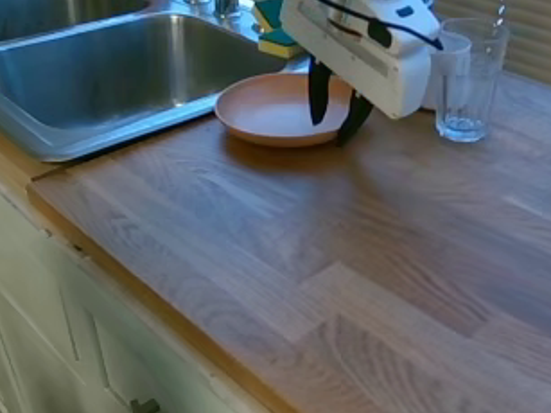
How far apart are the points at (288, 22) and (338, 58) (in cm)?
8.5
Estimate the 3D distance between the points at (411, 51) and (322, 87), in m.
0.165
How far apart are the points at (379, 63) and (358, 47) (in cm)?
3.2
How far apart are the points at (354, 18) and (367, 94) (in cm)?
9.1
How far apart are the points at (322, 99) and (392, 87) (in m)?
0.140
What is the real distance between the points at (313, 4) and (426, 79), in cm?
15.1
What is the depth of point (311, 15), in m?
0.768
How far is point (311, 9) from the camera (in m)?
0.765
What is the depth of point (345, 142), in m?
0.819
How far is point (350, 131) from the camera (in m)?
0.804
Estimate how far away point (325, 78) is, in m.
0.810
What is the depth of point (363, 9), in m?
0.675
